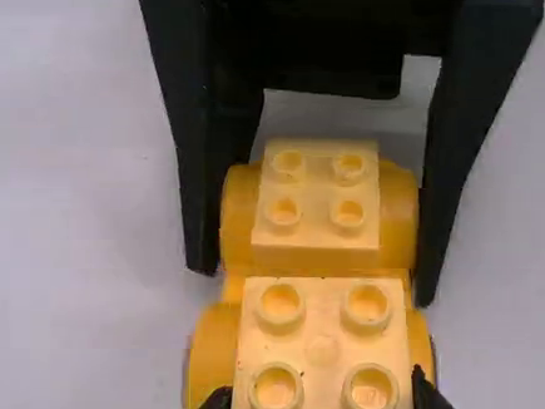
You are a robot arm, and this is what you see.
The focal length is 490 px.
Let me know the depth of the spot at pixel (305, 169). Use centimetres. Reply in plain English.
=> The depth of the spot at pixel (305, 169) is 13.4 cm.
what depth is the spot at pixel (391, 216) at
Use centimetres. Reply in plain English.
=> Looking through the camera, the spot at pixel (391, 216) is about 12.9 cm away.
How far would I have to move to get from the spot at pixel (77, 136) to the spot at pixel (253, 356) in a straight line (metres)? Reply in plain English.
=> Measured point to point, the spot at pixel (77, 136) and the spot at pixel (253, 356) are 0.149 m apart.
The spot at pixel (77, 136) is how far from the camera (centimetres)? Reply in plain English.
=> The distance between the lens and the spot at pixel (77, 136) is 20.7 cm.
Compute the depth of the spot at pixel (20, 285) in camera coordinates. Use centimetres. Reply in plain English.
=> The distance between the lens and the spot at pixel (20, 285) is 16.6 cm.
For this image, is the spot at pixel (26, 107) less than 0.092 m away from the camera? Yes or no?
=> No
